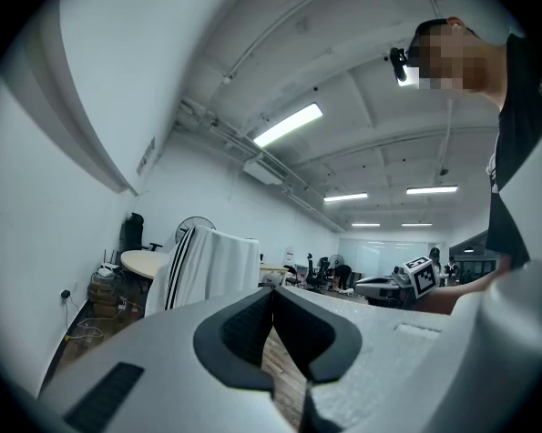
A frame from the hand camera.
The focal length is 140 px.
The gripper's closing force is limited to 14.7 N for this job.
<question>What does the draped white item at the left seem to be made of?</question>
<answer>Fabric</answer>
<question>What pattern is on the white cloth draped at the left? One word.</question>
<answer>Stripes</answer>
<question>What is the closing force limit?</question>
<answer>The closing force limit is 14.7 N.</answer>
<question>Which is closer to the camera if you compare point (147,205) and the spot at (206,266)? Reply in plain English.</question>
<answer>The closer one is the spot at (206,266).</answer>
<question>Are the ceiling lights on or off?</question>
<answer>The ceiling lights are on.</answer>
<question>Which is more close to camera, point (159,186) or point (254,196)? Reply in plain English.</question>
<answer>I'd say point (159,186).</answer>
<question>Compared with point (246,121), is point (261,174) closer to the camera? (yes/no)</question>
<answer>no</answer>
<question>From the camera, how far is point (394,206)? No need to be exact. Reply in plain English.</question>
<answer>It's 4.8 metres away.</answer>
